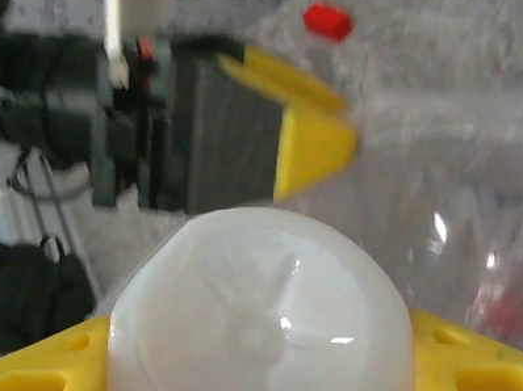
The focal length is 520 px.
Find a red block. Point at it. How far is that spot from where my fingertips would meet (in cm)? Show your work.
Where the fingertips would meet: at (259, 345), depth ≈ 9.3 cm
Red block: at (326, 20), depth ≈ 65.5 cm
Ahead = object depth − fingertip depth = 65.5 − 9.3 = 56.2 cm
Right of the fingertips ≈ 9.1 cm
Down from the fingertips ≈ -20.3 cm
Straight-line distance = √(ahead² + right² + down²) = √(56.2² + 9.1² + (-20.3)²) = 60.4 cm
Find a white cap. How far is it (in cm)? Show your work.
Position in the image: (262, 337)
Opposite edges: (111, 337), (411, 337)
Size in pixels = 411 − 111 = 300 px
Real size ≈ 4.5 cm
Depth = focal length × real size ÷ size in pixels = 520 × 4.5 ÷ 300 = 7.8 cm
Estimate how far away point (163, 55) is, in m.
0.197
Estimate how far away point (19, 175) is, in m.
0.756
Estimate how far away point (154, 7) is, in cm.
21.9
